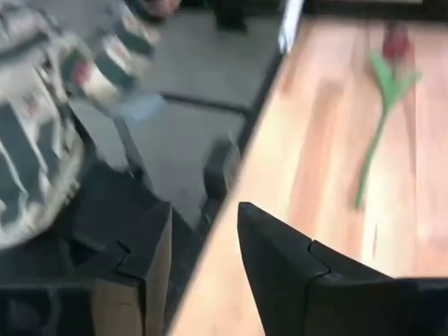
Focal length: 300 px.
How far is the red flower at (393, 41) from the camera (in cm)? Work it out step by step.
Actual size ≈ 3.9 cm
Edge pixels: (383, 40), (410, 45)
Apparent size = sqrt((410 - 383)^2 + (45 - 40)^2) = 27 px
Distance = focal length * actual size / apparent size = 300 * 3.9 / 27 = 43.3 cm
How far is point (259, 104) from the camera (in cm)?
44.8
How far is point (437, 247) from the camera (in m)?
0.284
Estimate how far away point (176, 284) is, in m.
0.295
